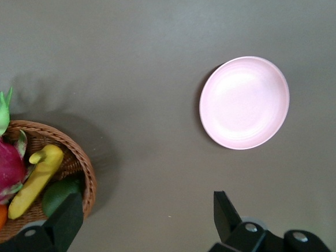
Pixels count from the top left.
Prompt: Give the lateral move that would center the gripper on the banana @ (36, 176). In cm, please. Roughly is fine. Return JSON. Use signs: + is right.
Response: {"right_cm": -22}

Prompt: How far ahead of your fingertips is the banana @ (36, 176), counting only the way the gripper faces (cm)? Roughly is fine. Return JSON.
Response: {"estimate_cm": 24}

